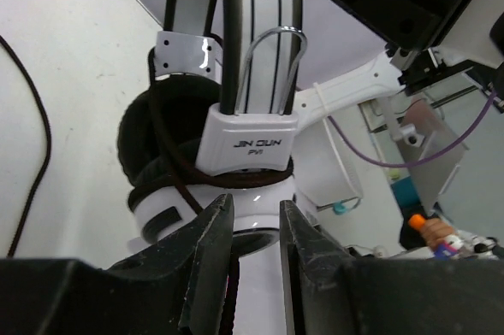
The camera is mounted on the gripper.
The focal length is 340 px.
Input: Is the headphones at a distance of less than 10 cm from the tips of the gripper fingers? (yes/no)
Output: Yes
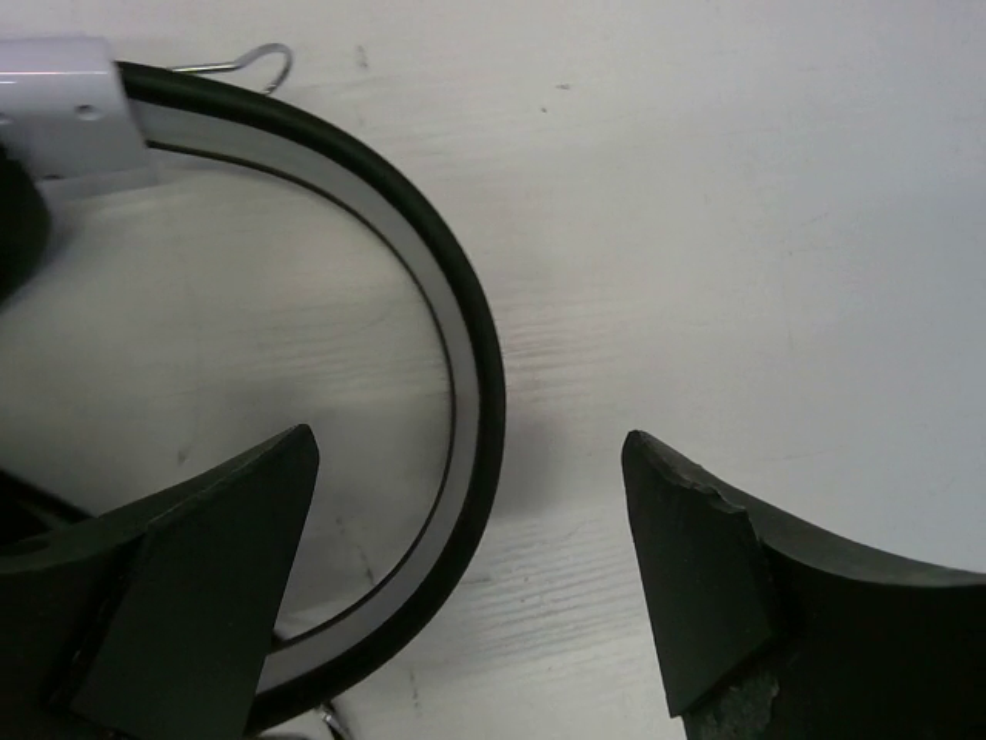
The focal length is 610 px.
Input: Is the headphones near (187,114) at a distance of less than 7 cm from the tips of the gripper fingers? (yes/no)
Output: No
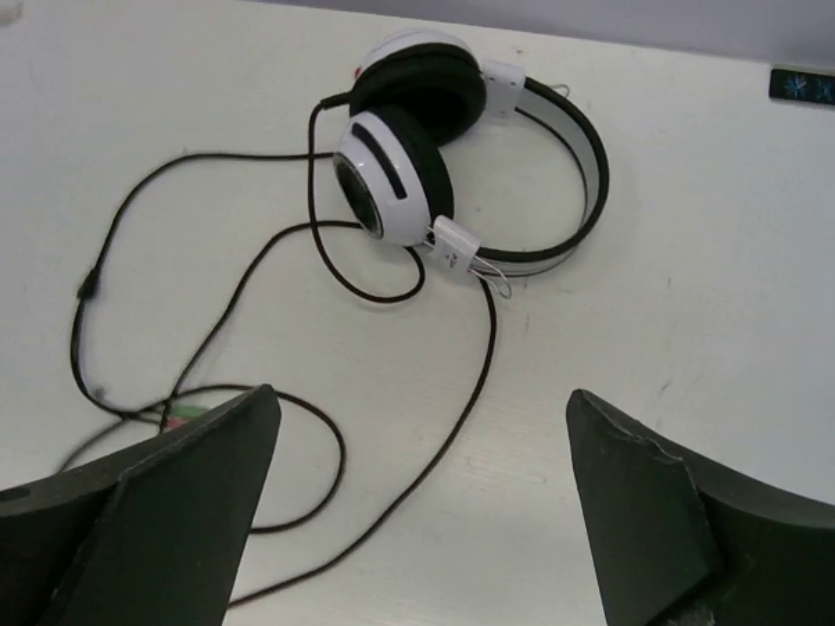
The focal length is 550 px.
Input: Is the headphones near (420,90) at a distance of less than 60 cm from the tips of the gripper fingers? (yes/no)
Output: Yes
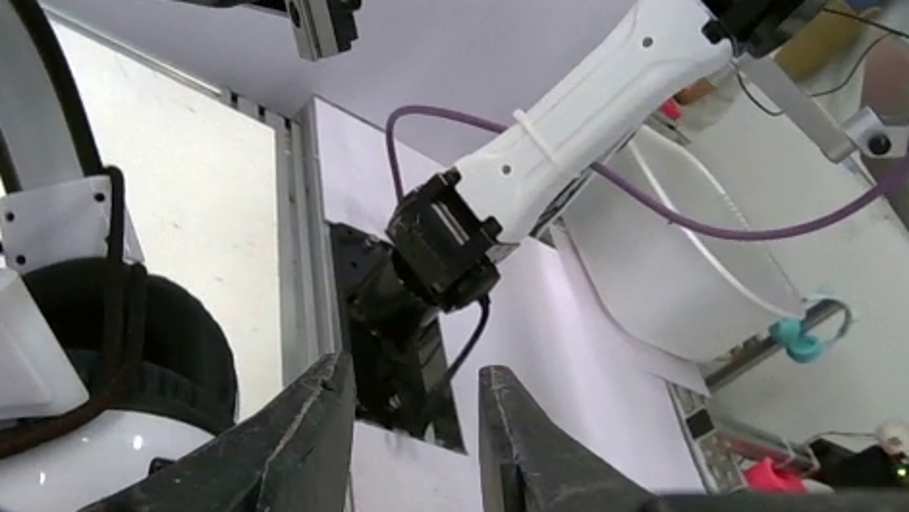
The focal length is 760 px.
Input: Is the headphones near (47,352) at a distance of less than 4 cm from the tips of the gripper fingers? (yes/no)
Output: No
